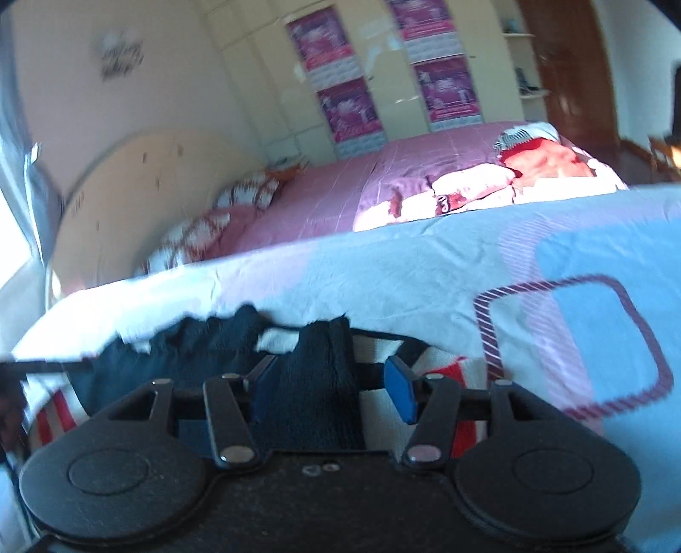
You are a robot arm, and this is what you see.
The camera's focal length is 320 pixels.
**Question:** What is the distance between the camera and the surface at 467,139?
**Answer:** 1319 millimeters

**Question:** Between the surface at 584,421 and the surface at 360,212, which is nearer the lens?
**Answer:** The surface at 584,421

**Question:** For my depth test, please say which of the black sleeve at pixel 319,383 and the surface at 177,107 is the farther object.
**Answer:** The surface at 177,107

